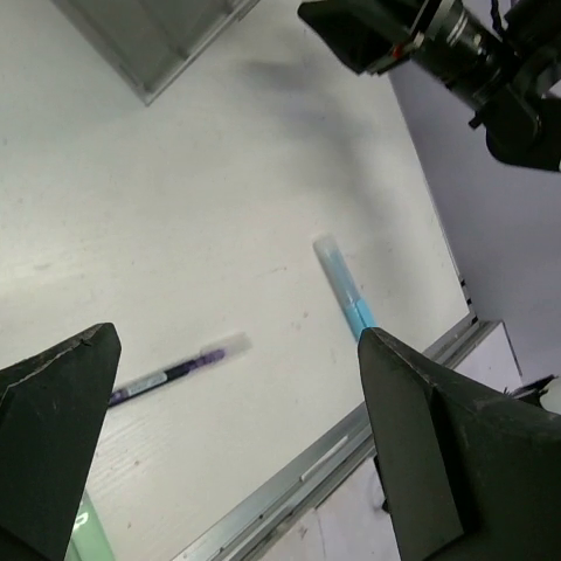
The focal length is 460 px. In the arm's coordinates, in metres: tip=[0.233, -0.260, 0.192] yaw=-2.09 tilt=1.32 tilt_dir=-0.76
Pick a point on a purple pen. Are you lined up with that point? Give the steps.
Purple pen: at (174, 372)
Spot straight below the gripper: (47, 384)
Error right in the picture ≈ 0.083 m
Error up in the picture ≈ 0.015 m
Picture right, in the arm's axes = (cos(yaw), sin(yaw)) = (cos(-2.09), sin(-2.09)) = (-0.496, -0.868)
Picture up, in the arm's axes = (-sin(yaw), cos(yaw)) = (0.868, -0.496)
Move = error right × picture right + error up × picture up = 0.083 × (-0.496, -0.868) + 0.015 × (0.868, -0.496) = (-0.028, -0.079) m
Target = tip + move = (0.233, -0.260) + (-0.028, -0.079) = (0.205, -0.339) m
Distance to move = √((-0.028)² + (-0.079)²) = 0.084 m
Lined up (within 0.02 m)? 0.084 ≥ 0.02, so no
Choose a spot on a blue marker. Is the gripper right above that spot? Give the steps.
Blue marker: at (344, 286)
Spot straight below the gripper: (47, 384)
Error right in the picture ≈ 0.269 m
Error up in the picture ≈ 0.118 m
Picture right, in the arm's axes = (cos(yaw), sin(yaw)) = (cos(-2.09), sin(-2.09)) = (-0.496, -0.868)
Picture up, in the arm's axes = (-sin(yaw), cos(yaw)) = (0.868, -0.496)
Move = error right × picture right + error up × picture up = 0.269 × (-0.496, -0.868) + 0.118 × (0.868, -0.496) = (-0.031, -0.292) m
Target = tip + move = (0.233, -0.260) + (-0.031, -0.292) = (0.202, -0.552) m
Distance to move = √((-0.031)² + (-0.292)²) = 0.294 m
Lined up (within 0.02 m)? 0.294 ≥ 0.02, so no
